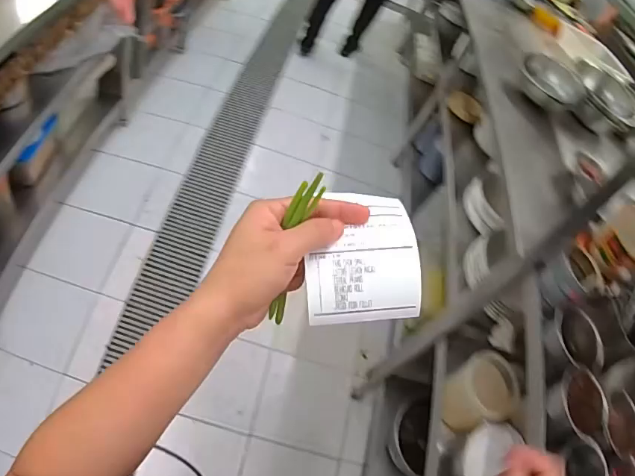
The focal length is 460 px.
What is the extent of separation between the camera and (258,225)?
0.969 feet

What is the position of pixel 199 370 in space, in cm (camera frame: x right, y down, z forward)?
(-7.8, 8.7, 28.9)

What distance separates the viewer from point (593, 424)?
59.1cm

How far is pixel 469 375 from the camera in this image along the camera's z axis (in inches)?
34.96

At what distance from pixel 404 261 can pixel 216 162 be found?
173.0 cm

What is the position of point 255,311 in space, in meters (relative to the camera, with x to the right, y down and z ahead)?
(-0.040, 0.047, 0.291)

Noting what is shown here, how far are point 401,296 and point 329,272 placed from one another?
2.07 inches

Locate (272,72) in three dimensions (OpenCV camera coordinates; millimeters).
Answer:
(-233, -930, 2445)

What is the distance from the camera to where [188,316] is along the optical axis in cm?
27.6

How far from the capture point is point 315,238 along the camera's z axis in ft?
0.973

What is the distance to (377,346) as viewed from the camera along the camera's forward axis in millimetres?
1622

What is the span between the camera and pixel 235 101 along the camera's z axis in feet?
7.227

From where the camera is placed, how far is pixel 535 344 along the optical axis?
704 millimetres

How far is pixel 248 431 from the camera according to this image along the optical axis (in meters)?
1.298
